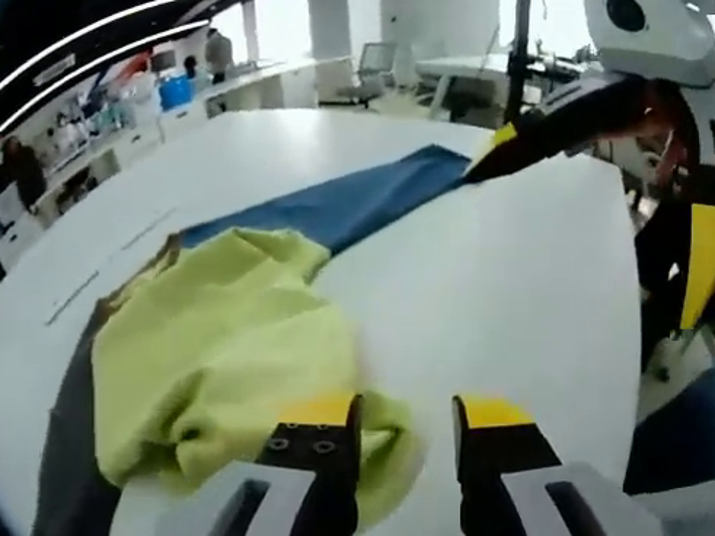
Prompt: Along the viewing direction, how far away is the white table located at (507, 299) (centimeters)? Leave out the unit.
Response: 21.1

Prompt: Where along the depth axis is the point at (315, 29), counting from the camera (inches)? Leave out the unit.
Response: 125.9

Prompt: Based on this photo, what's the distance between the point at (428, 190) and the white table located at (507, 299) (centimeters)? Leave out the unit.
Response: 17.0

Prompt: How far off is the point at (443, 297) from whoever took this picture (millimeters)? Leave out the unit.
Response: 223

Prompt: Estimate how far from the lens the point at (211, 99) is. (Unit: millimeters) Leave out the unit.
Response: 2147

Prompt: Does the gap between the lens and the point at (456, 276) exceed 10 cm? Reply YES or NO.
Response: YES

